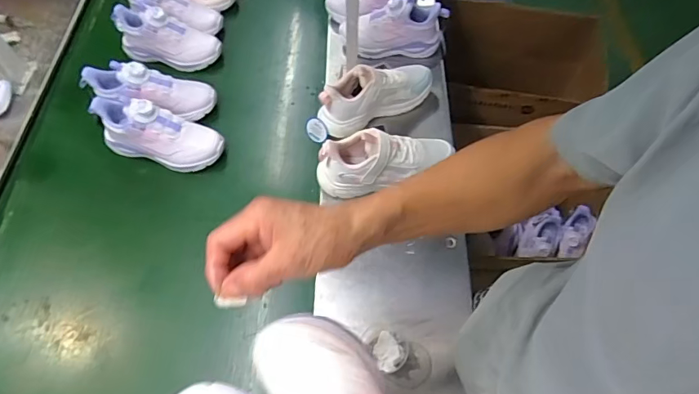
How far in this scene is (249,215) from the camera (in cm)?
36.3

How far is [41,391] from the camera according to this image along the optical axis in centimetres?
66.4

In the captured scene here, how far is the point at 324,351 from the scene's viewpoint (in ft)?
1.21

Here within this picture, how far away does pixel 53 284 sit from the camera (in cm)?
73.3

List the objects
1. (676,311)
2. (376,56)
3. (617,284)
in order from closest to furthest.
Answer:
(676,311)
(617,284)
(376,56)

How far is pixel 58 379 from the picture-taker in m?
0.67

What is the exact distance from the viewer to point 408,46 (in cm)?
94.3

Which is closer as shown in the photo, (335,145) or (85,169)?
(335,145)

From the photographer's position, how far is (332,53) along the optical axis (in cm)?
104.3

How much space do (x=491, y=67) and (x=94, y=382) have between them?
1456 mm

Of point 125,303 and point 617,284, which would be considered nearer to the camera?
point 617,284

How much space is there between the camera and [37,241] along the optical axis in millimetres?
770

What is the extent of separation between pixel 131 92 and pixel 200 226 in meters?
0.28

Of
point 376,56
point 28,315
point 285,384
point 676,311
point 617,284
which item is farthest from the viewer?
point 376,56

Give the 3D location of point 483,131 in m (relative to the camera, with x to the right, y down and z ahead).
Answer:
(0.343, -0.168, 1.160)

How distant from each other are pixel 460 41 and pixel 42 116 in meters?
1.19

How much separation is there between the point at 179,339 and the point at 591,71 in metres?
1.62

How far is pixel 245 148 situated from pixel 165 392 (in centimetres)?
43.3

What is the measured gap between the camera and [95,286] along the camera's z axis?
29.05 inches

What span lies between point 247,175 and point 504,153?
1.753 feet

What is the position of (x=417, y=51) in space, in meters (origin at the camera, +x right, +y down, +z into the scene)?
(0.143, -0.305, 0.953)

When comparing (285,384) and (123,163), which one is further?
(123,163)

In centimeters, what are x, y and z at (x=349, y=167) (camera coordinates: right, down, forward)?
(-0.1, -4.8, 72.3)
